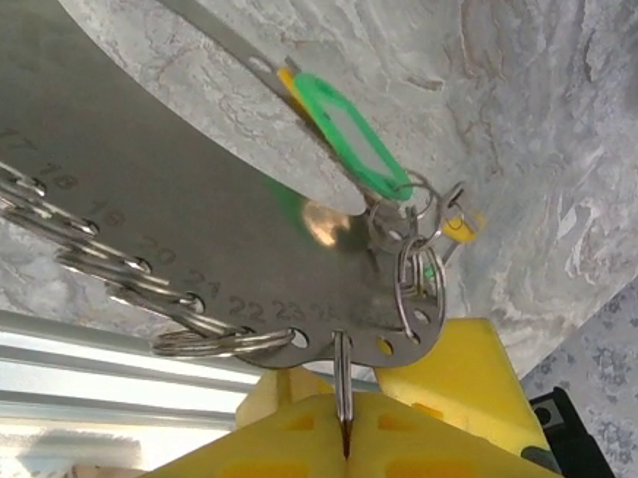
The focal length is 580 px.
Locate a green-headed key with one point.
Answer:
(344, 132)

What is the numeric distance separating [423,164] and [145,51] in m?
0.171

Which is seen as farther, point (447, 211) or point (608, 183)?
point (608, 183)

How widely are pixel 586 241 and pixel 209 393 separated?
0.340 m

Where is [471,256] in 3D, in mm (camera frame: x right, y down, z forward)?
(111, 12, 418)

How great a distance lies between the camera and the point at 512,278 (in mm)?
475

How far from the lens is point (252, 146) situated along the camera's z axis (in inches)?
10.10

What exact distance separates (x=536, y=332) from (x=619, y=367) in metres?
0.172

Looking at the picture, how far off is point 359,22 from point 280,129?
0.058 m

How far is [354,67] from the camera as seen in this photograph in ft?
0.830

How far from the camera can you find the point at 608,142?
402 mm

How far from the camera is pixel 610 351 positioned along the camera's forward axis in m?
0.689

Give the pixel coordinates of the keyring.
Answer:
[419,278]

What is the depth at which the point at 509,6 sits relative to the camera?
27.1cm

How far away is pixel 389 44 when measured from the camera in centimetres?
25.3

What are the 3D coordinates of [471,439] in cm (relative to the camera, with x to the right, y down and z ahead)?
(1.9, 2.5, 7.4)

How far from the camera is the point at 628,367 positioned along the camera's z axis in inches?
26.46

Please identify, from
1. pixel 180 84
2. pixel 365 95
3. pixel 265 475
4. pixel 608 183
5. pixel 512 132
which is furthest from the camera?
pixel 608 183

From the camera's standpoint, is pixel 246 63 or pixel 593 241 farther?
pixel 593 241
